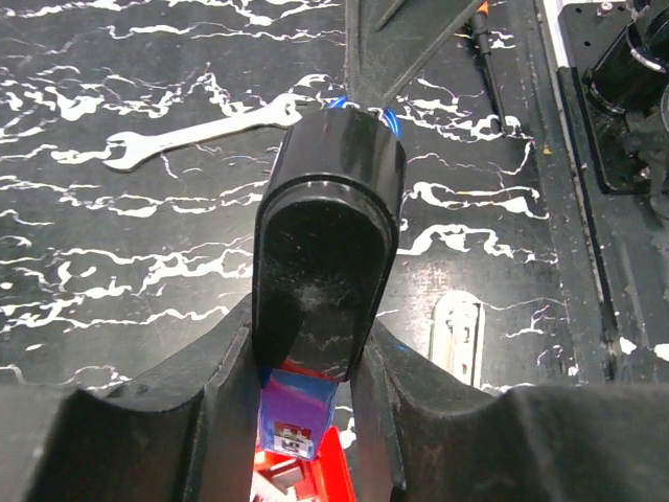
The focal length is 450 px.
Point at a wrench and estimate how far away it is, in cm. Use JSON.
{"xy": [279, 114], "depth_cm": 40.6}
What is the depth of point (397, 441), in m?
0.069
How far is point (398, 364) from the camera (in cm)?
9.0
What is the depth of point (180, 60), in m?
0.432
